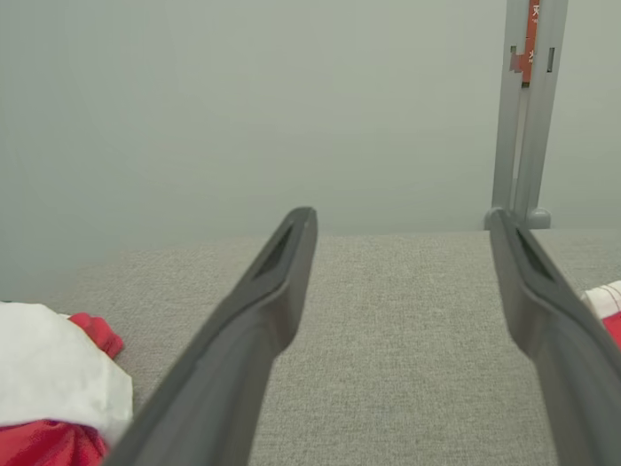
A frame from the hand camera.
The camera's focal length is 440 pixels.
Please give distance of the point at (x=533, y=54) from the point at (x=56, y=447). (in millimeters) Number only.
640
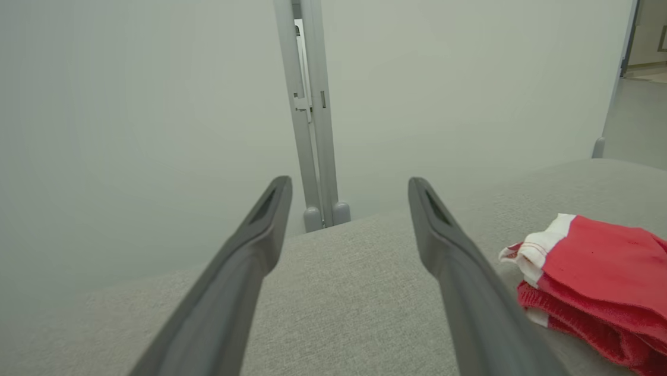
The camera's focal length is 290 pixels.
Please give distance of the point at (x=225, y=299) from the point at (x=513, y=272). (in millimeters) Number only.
286
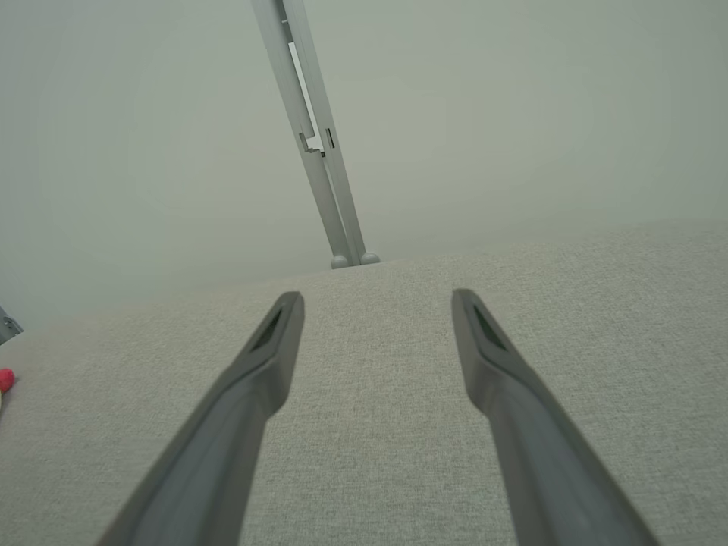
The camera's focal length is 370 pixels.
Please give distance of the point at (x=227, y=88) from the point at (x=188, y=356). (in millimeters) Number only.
505
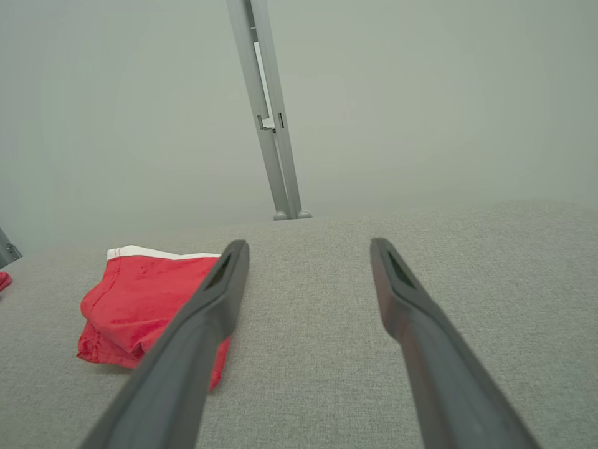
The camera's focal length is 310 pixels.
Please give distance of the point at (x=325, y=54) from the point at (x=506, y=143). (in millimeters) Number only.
443
